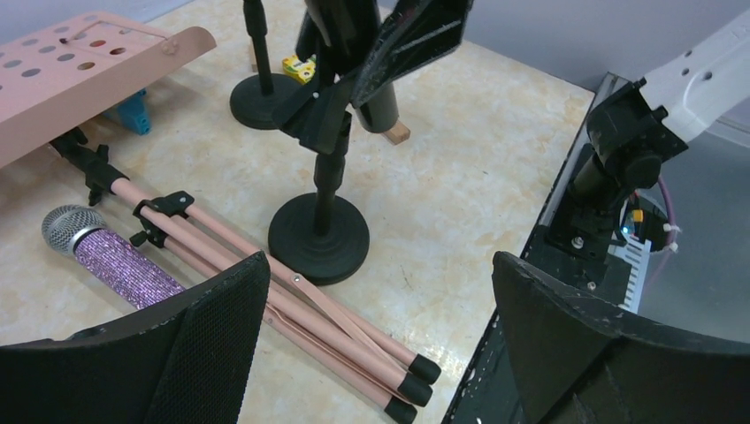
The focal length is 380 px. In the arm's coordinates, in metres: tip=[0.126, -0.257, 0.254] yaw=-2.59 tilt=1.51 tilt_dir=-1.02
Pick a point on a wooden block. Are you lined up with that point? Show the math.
Wooden block: pixel (401, 134)
Where the gripper would land if it went straight down: (361, 391)
Offset right in the picture: about 0.044 m
Offset up in the picture: about 0.325 m
Picture right, in the arm's axes = (cos(yaw), sin(yaw)) = (cos(-2.59), sin(-2.59)) = (-0.852, -0.524)
Picture up, in the arm's axes = (-sin(yaw), cos(yaw)) = (0.524, -0.852)
Move = offset right * picture right + offset up * picture up = 0.044 * (-0.852, -0.524) + 0.325 * (0.524, -0.852) = (0.133, -0.300) m
Target = tip + move = (0.126, -0.257) + (0.133, -0.300) = (0.259, -0.557) m
Length of the move = sqrt(0.133^2 + (-0.300)^2) = 0.328 m
Lined up (within 0.02 m)? 0.328 >= 0.02, so no
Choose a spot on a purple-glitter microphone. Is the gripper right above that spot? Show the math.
Purple-glitter microphone: pixel (76, 234)
Where the gripper would land if it went straight down: (361, 391)
Offset right in the picture: about -0.279 m
Offset up in the picture: about 0.125 m
Picture right, in the arm's axes = (cos(yaw), sin(yaw)) = (cos(-2.59), sin(-2.59)) = (-0.852, -0.524)
Picture up, in the arm's axes = (-sin(yaw), cos(yaw)) = (0.524, -0.852)
Move = offset right * picture right + offset up * picture up = -0.279 * (-0.852, -0.524) + 0.125 * (0.524, -0.852) = (0.303, 0.040) m
Target = tip + move = (0.126, -0.257) + (0.303, 0.040) = (0.429, -0.217) m
Length of the move = sqrt(0.303^2 + 0.040^2) = 0.306 m
Lined up (within 0.02 m)? 0.306 >= 0.02, so no
